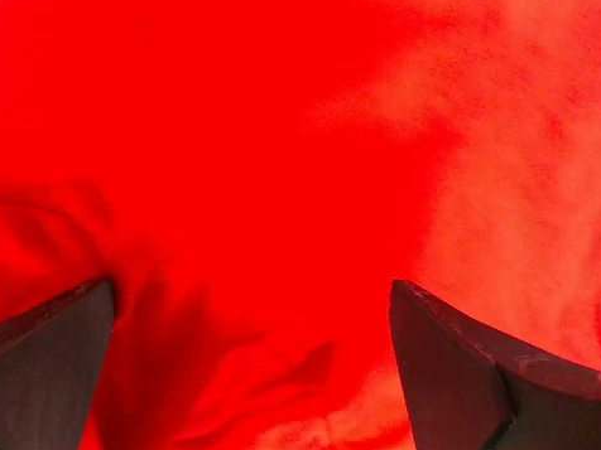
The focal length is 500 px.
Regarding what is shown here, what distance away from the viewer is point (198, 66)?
0.125 m

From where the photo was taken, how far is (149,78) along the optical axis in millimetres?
123

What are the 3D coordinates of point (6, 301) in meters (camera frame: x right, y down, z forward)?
(-0.081, 0.021, 0.130)

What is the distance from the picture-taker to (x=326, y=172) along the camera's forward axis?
0.150m

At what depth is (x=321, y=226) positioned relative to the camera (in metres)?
0.157

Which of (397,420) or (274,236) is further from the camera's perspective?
(397,420)

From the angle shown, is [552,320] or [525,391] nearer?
[525,391]

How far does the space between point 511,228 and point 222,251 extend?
10.3cm

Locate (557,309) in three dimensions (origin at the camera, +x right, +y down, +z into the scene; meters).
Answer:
(0.103, 0.034, 0.206)

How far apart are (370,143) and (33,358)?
105 mm

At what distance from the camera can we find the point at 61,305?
0.113 metres

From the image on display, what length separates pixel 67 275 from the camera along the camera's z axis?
135 millimetres

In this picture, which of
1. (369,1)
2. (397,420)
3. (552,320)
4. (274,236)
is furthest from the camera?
(552,320)

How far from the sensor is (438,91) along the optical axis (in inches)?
5.83

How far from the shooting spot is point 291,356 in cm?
16.5

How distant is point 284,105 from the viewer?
136 millimetres

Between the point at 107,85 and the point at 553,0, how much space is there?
12.6 centimetres

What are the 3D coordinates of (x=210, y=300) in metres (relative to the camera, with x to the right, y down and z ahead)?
(-0.028, 0.023, 0.151)

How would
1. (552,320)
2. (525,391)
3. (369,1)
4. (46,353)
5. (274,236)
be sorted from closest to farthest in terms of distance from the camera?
(525,391), (46,353), (369,1), (274,236), (552,320)

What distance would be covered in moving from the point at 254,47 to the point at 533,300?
14.6 cm

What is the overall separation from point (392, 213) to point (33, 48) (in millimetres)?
112

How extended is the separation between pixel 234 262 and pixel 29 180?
0.201 ft

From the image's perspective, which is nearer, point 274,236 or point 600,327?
point 274,236
